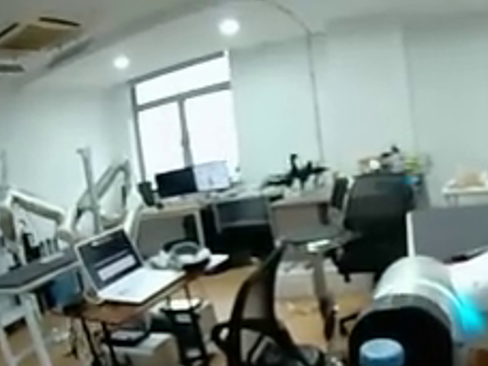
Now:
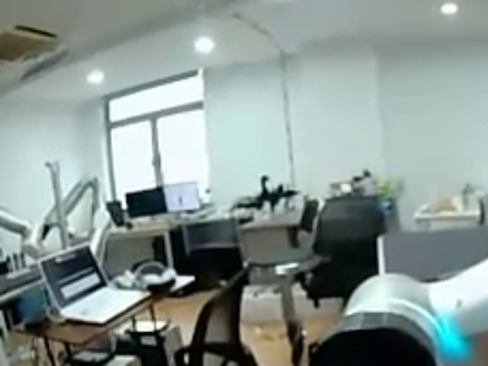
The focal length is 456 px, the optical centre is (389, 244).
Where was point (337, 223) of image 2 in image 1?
[366, 200]
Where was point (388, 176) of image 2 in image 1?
[416, 152]
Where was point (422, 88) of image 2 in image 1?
[448, 64]
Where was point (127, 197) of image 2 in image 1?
[157, 178]
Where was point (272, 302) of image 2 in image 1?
[304, 278]
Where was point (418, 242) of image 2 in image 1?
[445, 219]
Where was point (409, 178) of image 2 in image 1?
[437, 154]
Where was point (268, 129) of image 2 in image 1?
[296, 107]
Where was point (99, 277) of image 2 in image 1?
[134, 258]
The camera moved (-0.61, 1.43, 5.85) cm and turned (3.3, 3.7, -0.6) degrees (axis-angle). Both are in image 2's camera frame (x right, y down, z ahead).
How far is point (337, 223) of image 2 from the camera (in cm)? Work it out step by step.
Match in image 1: (366, 200)
Lens distortion: small
Corrected for the turn = (366, 200) rotated by (-3.3, -3.7, 0.6) degrees = (337, 226)
Disparity in y = 226 − 223 = 3 px, too small to triangulate
Depth ≈ 300.6 cm
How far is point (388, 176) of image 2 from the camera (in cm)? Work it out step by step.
Match in image 1: (416, 152)
Lens distortion: small
Corrected for the turn = (416, 152) rotated by (-3.3, -3.7, 0.6) degrees = (387, 179)
Disparity in y = 179 − 176 = 3 px, too small to triangulate
Depth ≈ 489.3 cm
